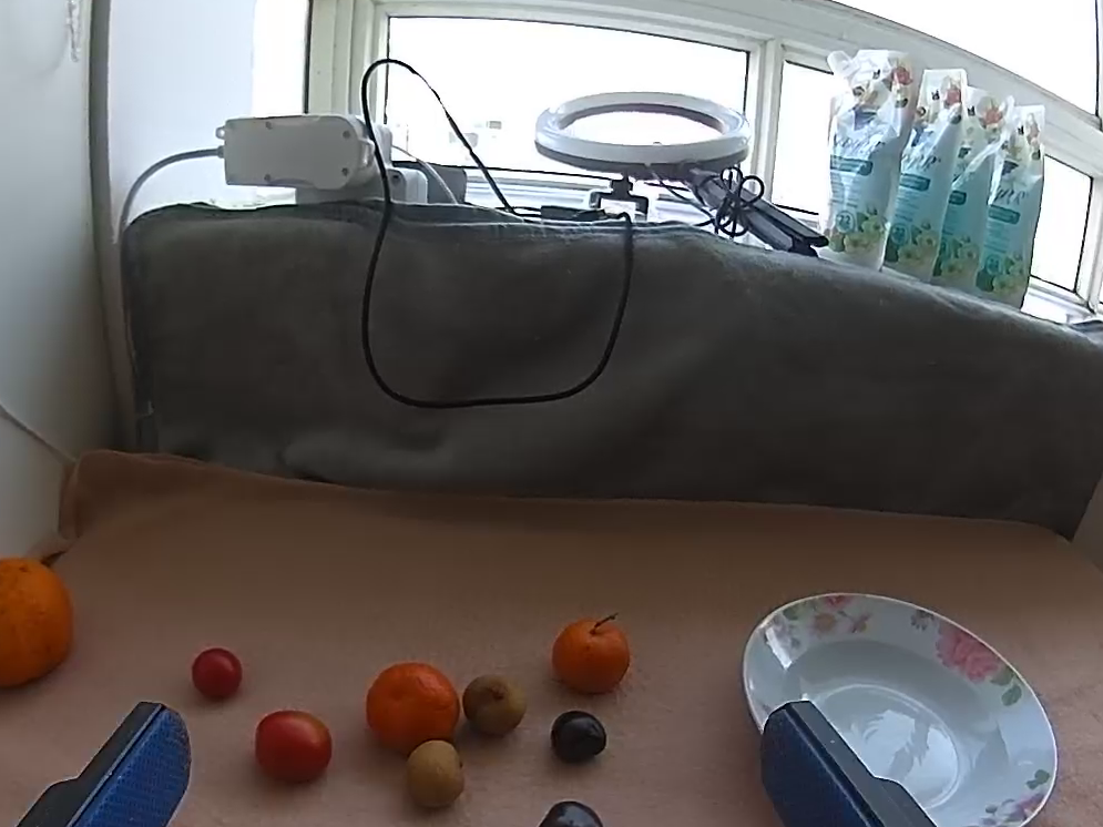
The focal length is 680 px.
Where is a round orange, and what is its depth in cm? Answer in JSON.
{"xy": [411, 701], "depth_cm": 28.1}
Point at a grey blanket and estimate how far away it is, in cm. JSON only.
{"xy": [763, 375], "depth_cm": 40.6}
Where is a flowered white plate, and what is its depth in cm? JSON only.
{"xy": [922, 701], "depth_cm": 30.2}
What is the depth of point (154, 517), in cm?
42.7
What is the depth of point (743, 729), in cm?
30.0
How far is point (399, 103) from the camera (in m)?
1.035
